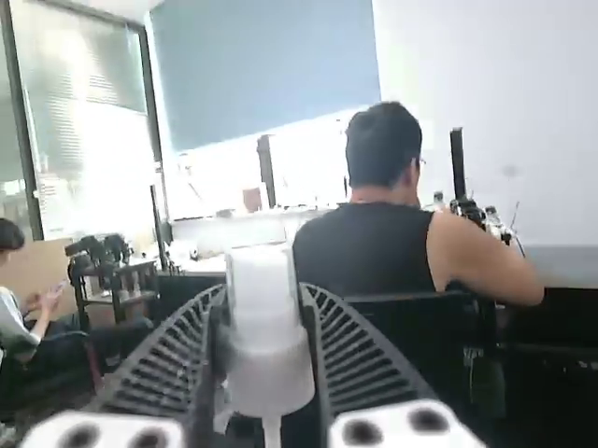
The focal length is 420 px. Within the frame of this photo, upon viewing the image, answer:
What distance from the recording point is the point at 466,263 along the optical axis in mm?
812

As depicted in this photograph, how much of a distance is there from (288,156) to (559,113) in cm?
162.5

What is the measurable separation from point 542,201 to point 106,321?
2.41 metres

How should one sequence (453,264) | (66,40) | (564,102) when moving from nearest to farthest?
(453,264)
(564,102)
(66,40)

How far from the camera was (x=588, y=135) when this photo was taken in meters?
2.02

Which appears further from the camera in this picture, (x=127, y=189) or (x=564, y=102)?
(x=127, y=189)

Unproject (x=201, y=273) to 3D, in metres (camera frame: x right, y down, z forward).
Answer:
(-0.495, 0.291, 2.276)

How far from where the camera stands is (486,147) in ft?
7.50

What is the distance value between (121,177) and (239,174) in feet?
3.28

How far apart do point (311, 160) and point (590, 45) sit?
1621 mm

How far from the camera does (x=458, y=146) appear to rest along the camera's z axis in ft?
5.58

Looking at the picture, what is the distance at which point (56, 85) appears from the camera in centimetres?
313.5

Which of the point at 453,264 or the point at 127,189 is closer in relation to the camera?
the point at 453,264

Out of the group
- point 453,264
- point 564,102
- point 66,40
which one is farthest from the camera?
point 66,40

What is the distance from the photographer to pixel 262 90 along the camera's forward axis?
9.920 feet

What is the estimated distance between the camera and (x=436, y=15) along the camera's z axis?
7.635 feet

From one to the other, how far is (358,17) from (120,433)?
9.276ft

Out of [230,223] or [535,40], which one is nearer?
[535,40]

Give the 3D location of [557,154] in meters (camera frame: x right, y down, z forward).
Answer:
(1.306, -0.324, 2.109)

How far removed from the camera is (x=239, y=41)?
10.039ft

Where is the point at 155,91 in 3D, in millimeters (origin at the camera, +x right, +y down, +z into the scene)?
(-1162, -1086, 3586)

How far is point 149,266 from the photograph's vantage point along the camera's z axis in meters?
2.48

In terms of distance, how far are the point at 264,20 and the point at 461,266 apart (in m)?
2.62
